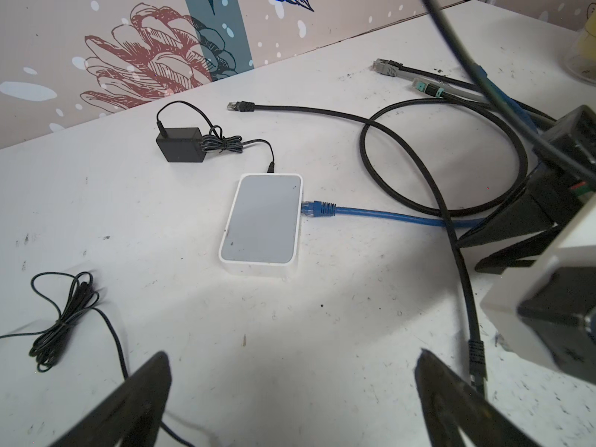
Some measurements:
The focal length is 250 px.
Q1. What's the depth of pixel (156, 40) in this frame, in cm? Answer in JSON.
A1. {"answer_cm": 41.0}

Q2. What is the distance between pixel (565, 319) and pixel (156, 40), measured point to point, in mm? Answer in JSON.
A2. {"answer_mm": 560}

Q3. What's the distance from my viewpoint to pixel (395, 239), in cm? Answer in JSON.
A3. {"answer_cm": 24.3}

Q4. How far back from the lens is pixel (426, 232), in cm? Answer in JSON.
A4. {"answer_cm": 24.4}

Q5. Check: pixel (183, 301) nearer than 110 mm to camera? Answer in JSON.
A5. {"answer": false}

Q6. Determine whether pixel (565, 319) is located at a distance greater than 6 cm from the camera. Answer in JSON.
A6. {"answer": true}

